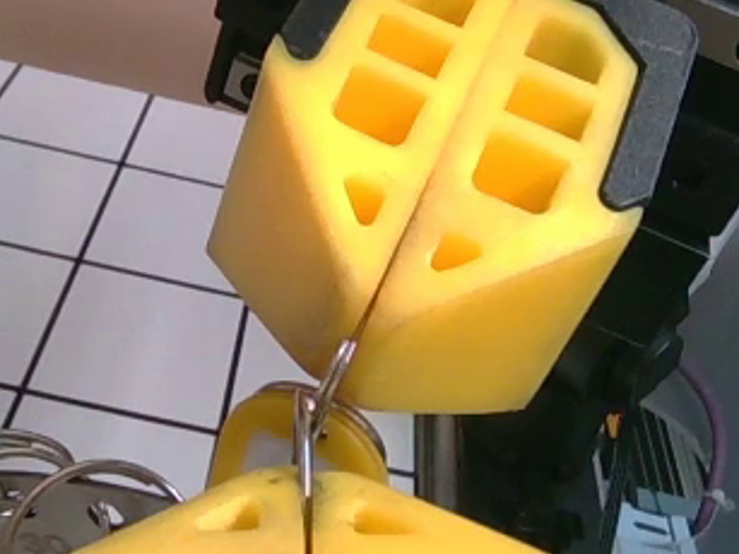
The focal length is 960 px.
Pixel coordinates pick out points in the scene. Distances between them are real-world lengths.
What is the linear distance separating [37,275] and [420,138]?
0.45 meters

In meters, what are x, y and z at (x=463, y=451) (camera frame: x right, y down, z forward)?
(0.046, 0.086, 0.490)

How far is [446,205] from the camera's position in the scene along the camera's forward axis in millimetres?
111

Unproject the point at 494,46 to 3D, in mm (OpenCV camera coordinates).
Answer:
(17, -31, 126)

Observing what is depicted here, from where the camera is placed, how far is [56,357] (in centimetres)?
48.5

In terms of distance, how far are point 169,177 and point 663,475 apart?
0.34m

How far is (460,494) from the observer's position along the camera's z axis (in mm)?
479

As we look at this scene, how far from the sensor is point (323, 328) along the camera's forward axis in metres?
0.11

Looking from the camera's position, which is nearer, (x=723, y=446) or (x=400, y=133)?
(x=400, y=133)

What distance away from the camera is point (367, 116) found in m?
0.12

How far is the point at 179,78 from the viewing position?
74.6 cm

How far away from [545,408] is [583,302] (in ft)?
1.13

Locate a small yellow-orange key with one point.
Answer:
[251,434]

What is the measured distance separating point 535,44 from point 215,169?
523 mm

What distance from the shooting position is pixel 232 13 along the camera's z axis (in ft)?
0.56

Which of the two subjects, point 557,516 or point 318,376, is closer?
point 318,376

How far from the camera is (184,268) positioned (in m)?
0.56

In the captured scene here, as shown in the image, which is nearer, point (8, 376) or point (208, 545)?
point (208, 545)
